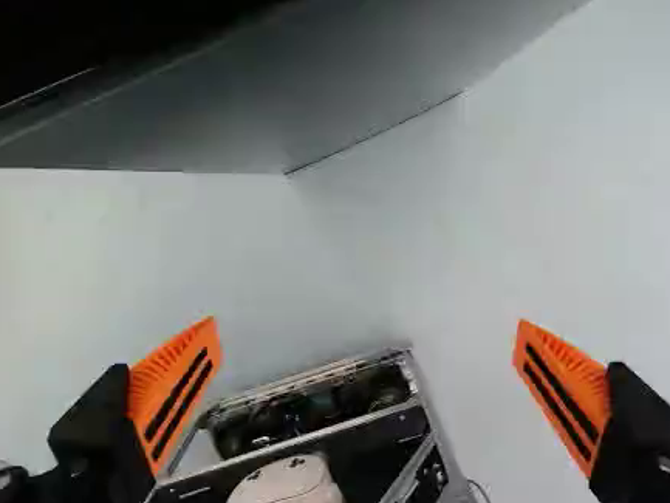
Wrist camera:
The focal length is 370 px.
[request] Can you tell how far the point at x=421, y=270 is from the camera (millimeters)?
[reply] About 926 millimeters.
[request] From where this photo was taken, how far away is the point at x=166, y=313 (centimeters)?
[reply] About 96.7 centimeters.
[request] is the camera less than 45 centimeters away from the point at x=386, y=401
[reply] No.
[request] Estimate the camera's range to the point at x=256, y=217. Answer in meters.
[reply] About 0.919 meters.
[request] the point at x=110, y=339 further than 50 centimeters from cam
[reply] Yes.
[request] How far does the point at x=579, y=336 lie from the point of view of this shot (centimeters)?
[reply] About 93.6 centimeters.
